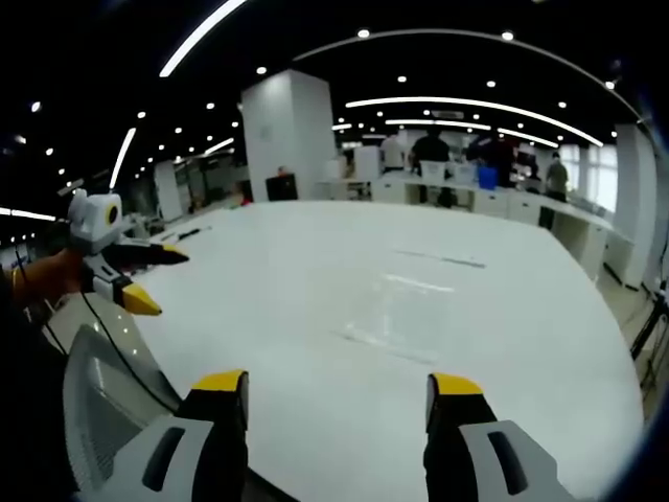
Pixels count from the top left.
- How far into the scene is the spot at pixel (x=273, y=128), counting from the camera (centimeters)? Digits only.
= 226.6
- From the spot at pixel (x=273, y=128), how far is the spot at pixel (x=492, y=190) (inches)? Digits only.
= 103.9
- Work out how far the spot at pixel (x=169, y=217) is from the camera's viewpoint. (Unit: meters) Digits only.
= 4.123
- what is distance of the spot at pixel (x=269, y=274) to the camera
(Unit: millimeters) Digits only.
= 541
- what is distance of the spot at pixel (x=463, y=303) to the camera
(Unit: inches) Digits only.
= 14.7
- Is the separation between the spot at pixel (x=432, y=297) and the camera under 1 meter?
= yep
